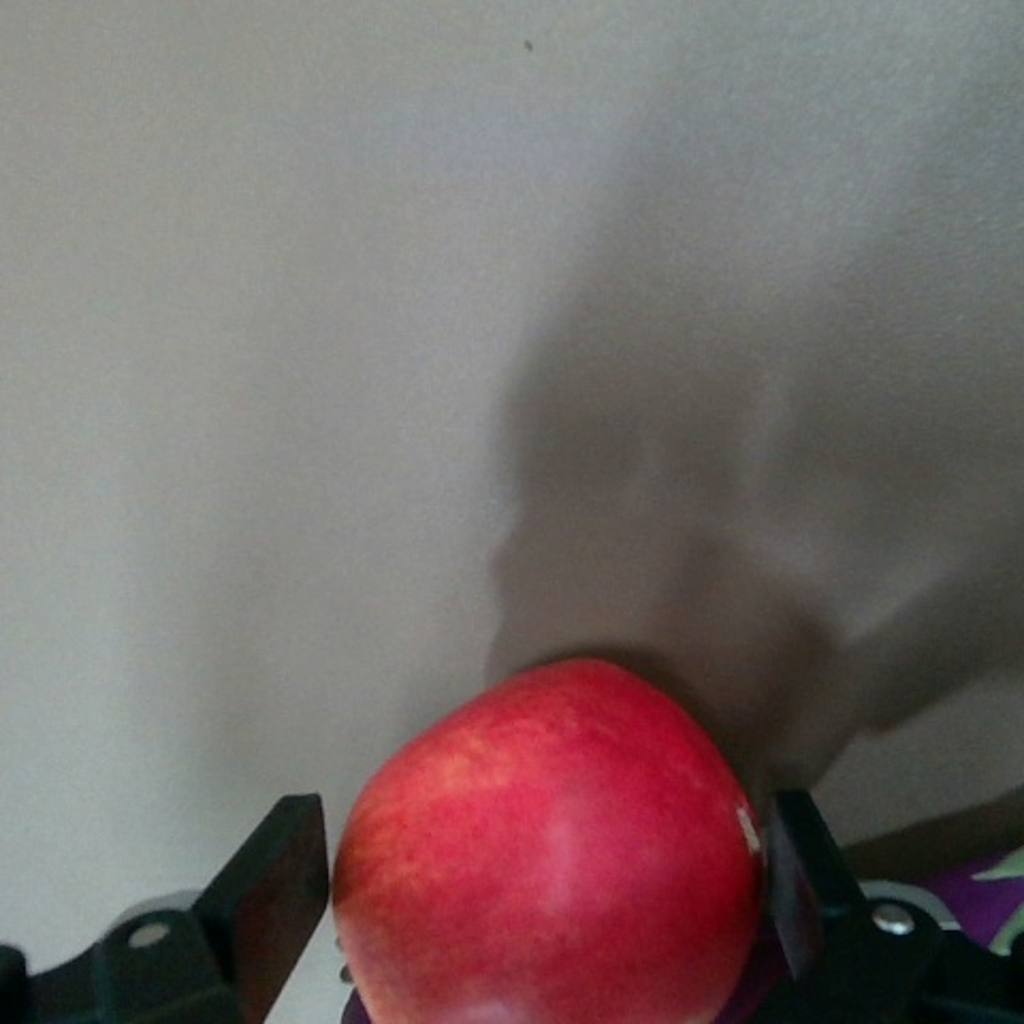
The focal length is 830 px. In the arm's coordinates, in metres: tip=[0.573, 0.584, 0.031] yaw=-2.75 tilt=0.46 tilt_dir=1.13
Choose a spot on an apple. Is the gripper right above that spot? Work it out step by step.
Apple: at (549, 852)
Where the gripper would land: (589, 741)
Offset right in the picture ≈ 0.014 m (measured in the arm's xy plane; from this camera angle, the point appears left of the landing spot)
Offset up in the picture ≈ 0.024 m (measured in the arm's xy plane; from this camera angle, the point appears below the landing spot)
Picture right, in the arm's axes = (cos(yaw), sin(yaw)) = (cos(-2.75), sin(-2.75)) = (-0.924, -0.382)
Picture up, in the arm's axes = (-sin(yaw), cos(yaw)) = (0.382, -0.924)
Move = offset right · picture right + offset up · picture up = 0.014 · (-0.924, -0.382) + 0.024 · (0.382, -0.924) = (-0.004, -0.028) m
Target = tip + move = (0.573, 0.584) + (-0.004, -0.028) = (0.569, 0.556) m
Length of the move = √((-0.004)² + (-0.028)²) = 0.028 m
Lined up (within 0.02 m)? 0.028 ≥ 0.02, so no
